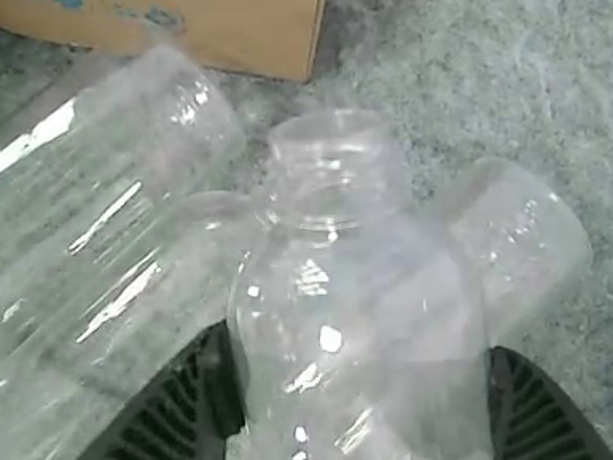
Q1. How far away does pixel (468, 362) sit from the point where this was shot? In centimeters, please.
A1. roughly 14.2 cm

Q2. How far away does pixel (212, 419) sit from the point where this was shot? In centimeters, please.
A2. roughly 12.0 cm

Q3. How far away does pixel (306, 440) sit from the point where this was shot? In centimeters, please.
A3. roughly 14.4 cm

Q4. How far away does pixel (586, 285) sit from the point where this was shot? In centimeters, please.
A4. roughly 20.4 cm

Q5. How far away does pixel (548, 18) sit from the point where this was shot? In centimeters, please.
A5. roughly 22.3 cm

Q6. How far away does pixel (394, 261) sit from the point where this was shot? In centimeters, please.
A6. roughly 15.2 cm

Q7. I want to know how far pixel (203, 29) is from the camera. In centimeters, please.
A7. roughly 19.4 cm

